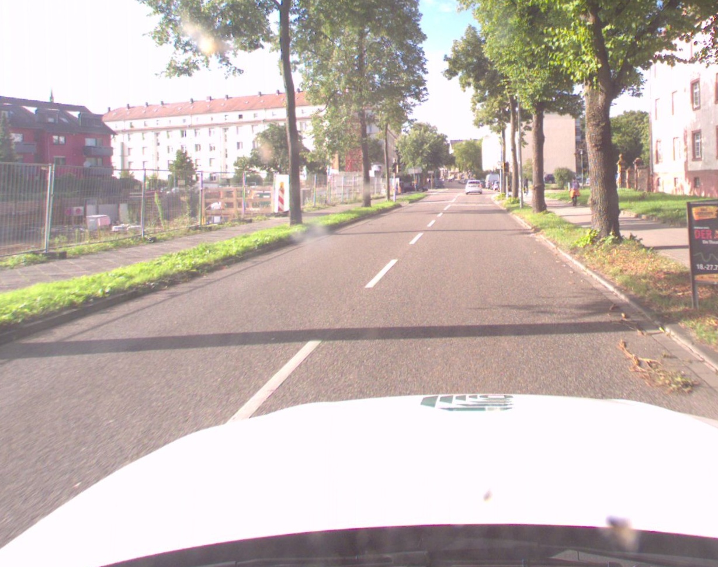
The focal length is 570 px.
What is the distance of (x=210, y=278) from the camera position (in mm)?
10526

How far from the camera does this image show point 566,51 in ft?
37.3

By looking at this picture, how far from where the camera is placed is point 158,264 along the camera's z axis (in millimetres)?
11186

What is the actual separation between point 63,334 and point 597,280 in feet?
22.4

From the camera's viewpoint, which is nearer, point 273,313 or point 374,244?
point 273,313

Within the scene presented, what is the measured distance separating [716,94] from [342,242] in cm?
2763

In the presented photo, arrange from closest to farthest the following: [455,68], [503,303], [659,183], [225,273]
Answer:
[503,303] → [225,273] → [455,68] → [659,183]

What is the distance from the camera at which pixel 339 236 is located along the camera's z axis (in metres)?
17.8

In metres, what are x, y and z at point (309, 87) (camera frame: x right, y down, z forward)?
(-2.68, -10.66, 31.02)

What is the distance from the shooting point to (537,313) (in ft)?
21.4

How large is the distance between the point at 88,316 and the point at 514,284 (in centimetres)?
559

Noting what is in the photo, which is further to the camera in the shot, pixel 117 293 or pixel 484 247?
pixel 484 247

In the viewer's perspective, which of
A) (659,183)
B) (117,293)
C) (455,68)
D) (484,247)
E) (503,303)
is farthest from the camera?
(659,183)

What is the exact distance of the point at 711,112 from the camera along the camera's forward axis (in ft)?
100.0

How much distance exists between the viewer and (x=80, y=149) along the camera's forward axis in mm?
85724

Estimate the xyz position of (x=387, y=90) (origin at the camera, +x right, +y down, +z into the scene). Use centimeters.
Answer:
(151, -989, 2866)

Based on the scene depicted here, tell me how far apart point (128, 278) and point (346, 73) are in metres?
22.9

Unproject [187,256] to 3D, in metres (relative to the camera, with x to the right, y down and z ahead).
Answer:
(-3.30, -0.60, 12.19)

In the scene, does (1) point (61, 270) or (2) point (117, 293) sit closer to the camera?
(2) point (117, 293)

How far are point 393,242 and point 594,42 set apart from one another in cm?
710

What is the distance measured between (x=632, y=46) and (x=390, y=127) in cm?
2869

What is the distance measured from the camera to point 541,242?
13614mm

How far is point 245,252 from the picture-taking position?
1364 centimetres
